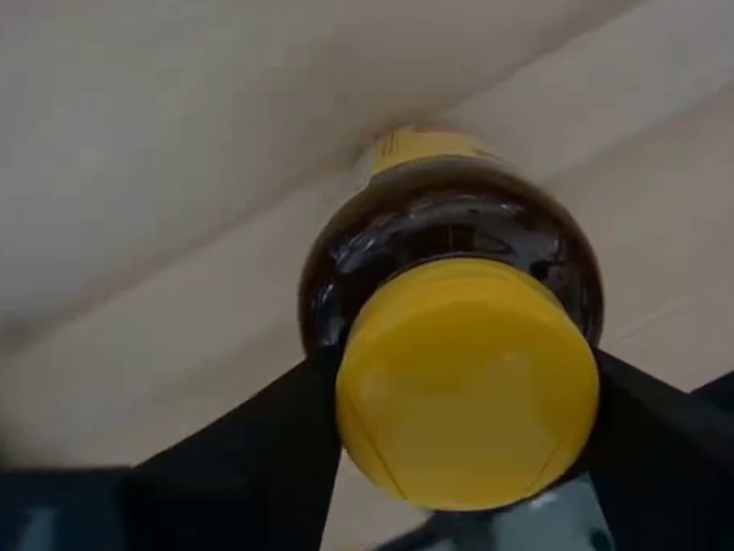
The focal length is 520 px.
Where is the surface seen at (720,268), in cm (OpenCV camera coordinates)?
(17.2, -0.4, 23.6)

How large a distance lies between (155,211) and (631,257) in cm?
21.0

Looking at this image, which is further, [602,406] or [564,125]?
[564,125]

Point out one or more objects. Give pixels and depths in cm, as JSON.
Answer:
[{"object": "dark amber bottle", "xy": [451, 269], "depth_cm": 8.8}]

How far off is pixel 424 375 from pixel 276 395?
2.4 centimetres

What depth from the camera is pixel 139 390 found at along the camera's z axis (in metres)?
0.250

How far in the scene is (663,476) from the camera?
2.67 inches

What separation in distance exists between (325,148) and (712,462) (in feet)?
0.575

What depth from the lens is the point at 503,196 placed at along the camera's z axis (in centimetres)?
11.1

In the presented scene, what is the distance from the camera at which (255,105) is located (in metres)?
0.200

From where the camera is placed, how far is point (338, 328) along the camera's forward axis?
0.117 meters

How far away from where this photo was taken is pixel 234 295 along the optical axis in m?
0.232

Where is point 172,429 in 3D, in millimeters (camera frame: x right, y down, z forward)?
(-94, 75, 260)

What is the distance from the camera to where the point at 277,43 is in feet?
0.626

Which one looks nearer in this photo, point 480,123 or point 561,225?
point 561,225

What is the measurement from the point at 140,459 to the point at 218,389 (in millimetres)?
59

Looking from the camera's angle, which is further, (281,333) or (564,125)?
(281,333)

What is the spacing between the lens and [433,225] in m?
0.109
